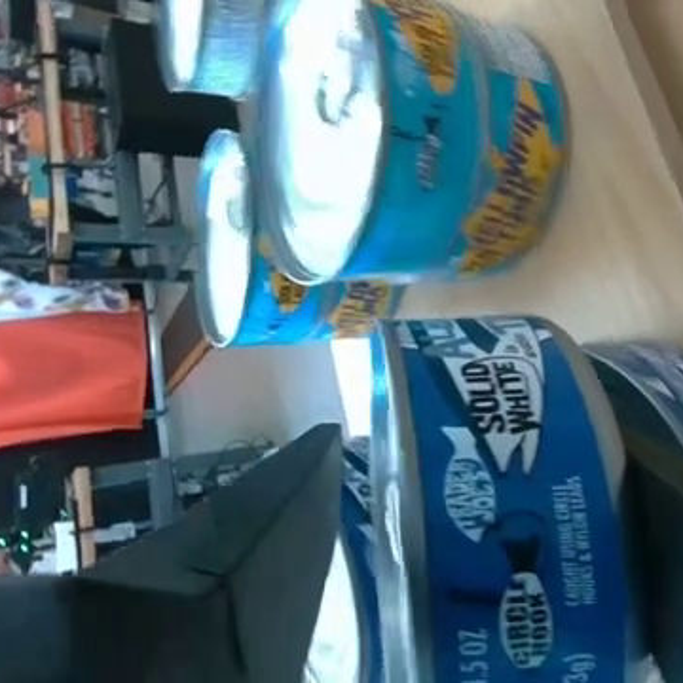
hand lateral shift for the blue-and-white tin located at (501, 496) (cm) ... 0.1 right
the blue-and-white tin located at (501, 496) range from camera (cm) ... 8.3
